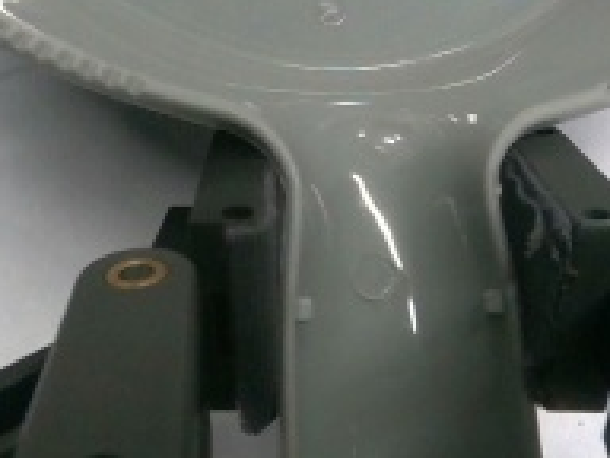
camera depth of the surface at (201,112) - 0.091 m
point-to-point distance the surface at (195,20)–the surface at (446,49) - 0.042 m
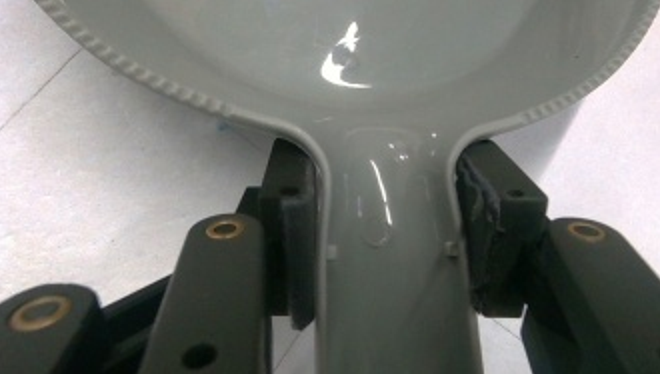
camera depth of the surface at (645,247) - 0.128 m
point-to-point distance the surface at (105,57)–the surface at (1,173) - 0.053 m
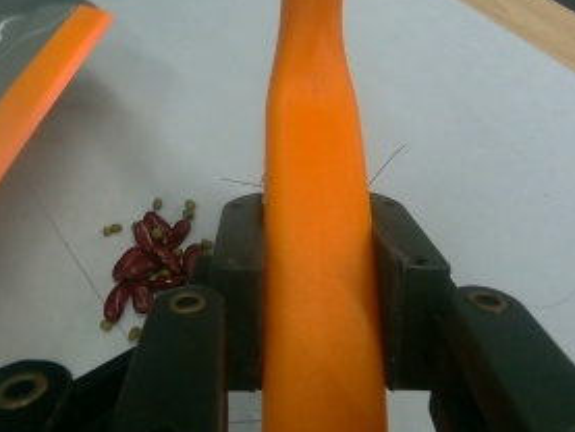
camera depth of the surface at (320,416) - 0.074 m
point-to-point distance the surface at (349,55)–the surface at (283,190) - 0.206 m
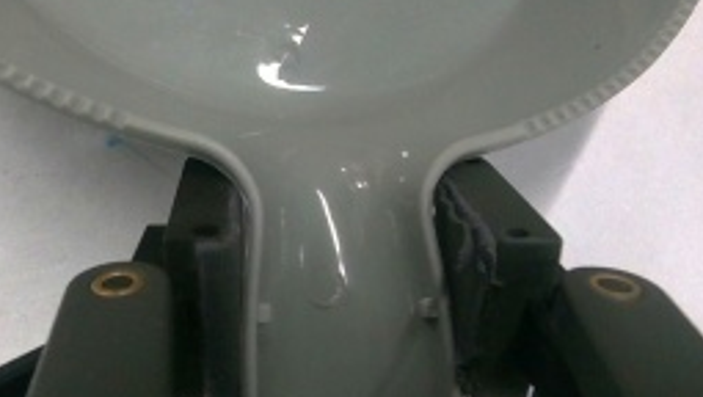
camera depth of the surface at (566,153) - 0.144 m
point-to-point distance the surface at (406,67)–the surface at (288,296) - 0.056 m
